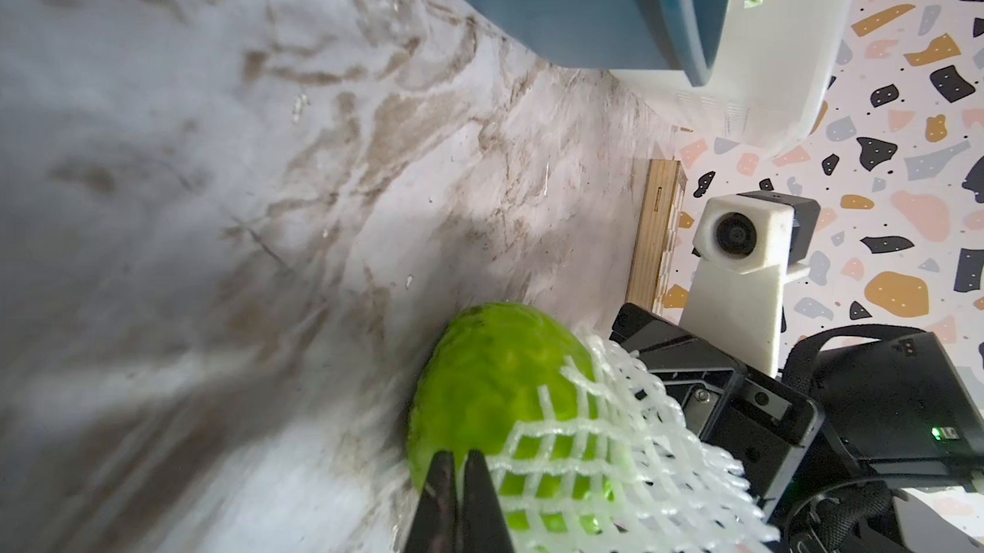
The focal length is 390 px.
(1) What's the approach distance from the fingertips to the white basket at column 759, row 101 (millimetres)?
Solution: approximately 126 mm
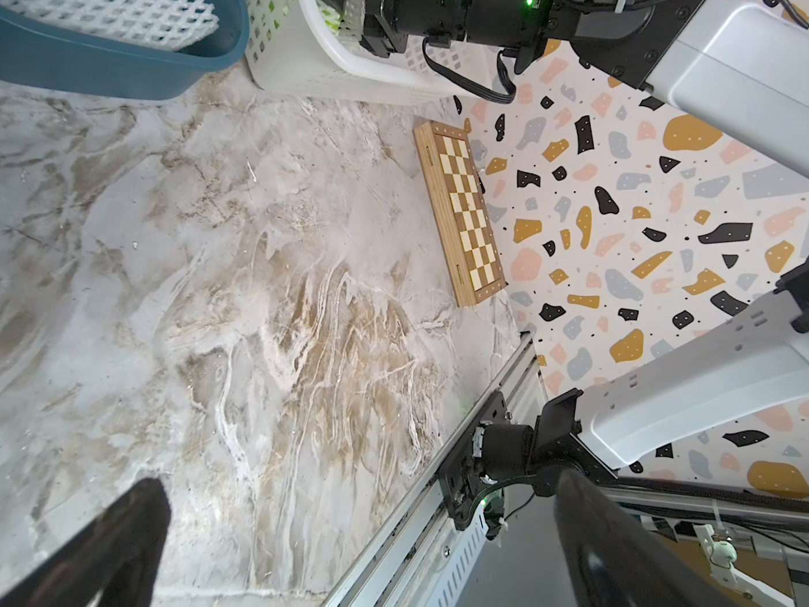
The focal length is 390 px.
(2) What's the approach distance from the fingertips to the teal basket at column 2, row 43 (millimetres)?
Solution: approximately 128 mm
